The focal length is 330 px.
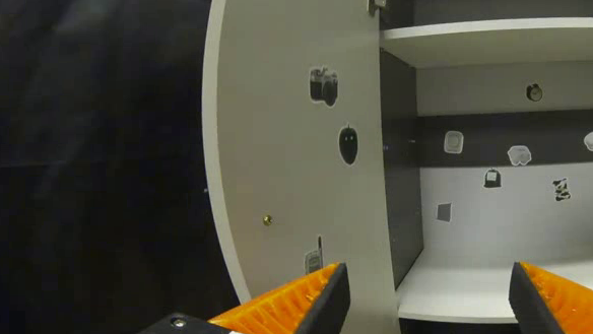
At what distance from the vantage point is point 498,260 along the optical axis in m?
0.496

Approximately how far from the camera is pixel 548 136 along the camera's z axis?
0.441m

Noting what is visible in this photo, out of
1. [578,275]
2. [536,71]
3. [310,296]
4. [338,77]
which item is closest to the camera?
[310,296]

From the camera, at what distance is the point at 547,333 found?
0.236ft

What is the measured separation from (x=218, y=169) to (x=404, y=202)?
402 millimetres

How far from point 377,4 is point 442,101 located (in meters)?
0.276

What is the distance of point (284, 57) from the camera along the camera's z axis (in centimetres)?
22.2

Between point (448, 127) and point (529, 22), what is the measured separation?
29.9 cm

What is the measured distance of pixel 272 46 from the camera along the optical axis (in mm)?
210

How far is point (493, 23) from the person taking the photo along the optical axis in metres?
0.291

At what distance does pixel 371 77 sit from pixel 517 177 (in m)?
0.373

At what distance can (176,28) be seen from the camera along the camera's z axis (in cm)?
67.1

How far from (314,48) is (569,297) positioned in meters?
0.254

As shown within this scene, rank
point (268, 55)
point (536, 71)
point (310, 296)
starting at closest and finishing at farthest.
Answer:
point (310, 296) < point (268, 55) < point (536, 71)

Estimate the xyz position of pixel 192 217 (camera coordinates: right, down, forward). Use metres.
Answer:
(-0.246, 0.132, 0.714)

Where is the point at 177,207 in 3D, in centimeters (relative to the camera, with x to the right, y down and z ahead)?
(-27.4, 10.5, 69.1)

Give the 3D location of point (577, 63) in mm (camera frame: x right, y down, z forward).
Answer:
(478, -204, 381)

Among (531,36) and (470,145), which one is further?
(470,145)

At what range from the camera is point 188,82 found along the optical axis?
0.710m

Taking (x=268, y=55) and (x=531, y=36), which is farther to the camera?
(x=531, y=36)

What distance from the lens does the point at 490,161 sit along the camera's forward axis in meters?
0.511

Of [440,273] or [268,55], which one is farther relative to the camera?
[440,273]

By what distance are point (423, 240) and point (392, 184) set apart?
227 millimetres
